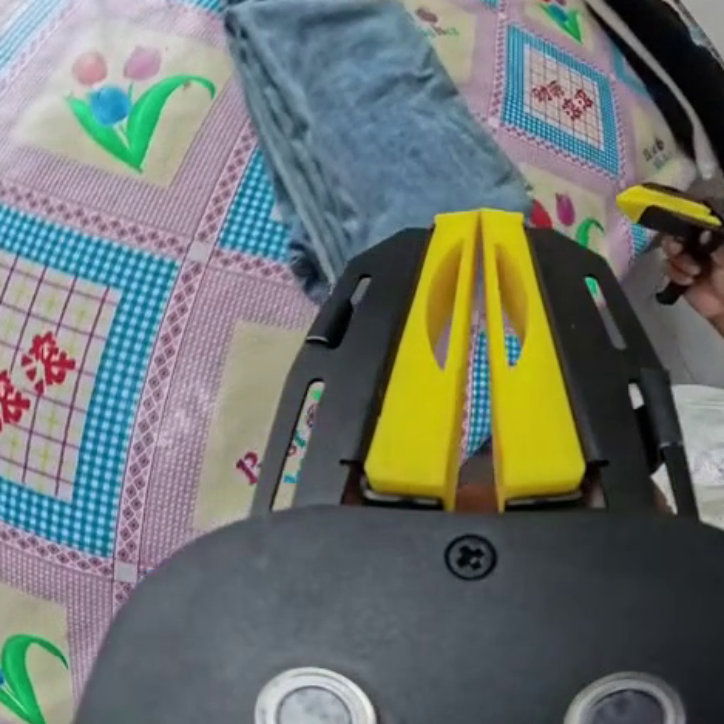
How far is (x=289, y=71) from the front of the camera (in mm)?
351

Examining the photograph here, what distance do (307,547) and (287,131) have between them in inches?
14.79

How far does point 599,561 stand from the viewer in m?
0.05

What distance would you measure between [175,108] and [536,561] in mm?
466

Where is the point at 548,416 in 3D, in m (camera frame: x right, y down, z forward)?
(0.032, 0.011, 0.074)

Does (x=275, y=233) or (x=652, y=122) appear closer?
(x=275, y=233)

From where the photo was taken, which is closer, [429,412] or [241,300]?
[429,412]

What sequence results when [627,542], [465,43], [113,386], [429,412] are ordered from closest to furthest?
[627,542] < [429,412] < [113,386] < [465,43]

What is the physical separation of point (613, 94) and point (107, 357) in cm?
85.6

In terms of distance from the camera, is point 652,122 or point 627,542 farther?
point 652,122

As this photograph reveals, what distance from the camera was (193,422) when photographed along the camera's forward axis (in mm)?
364

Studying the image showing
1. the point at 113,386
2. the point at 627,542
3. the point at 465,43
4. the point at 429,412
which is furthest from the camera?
the point at 465,43

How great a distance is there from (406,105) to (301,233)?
194 millimetres

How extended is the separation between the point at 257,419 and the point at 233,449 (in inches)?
1.28

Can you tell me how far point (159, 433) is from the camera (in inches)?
14.02

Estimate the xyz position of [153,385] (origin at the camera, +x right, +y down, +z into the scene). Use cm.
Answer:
(-17.2, 2.7, 35.7)

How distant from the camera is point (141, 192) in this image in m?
0.36

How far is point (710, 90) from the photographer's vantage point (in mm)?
566

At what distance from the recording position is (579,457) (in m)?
0.07

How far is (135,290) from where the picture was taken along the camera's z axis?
357 millimetres

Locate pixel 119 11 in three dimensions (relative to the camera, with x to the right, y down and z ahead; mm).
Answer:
(-306, -346, 355)

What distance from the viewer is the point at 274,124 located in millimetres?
360

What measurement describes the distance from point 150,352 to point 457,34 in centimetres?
56.5
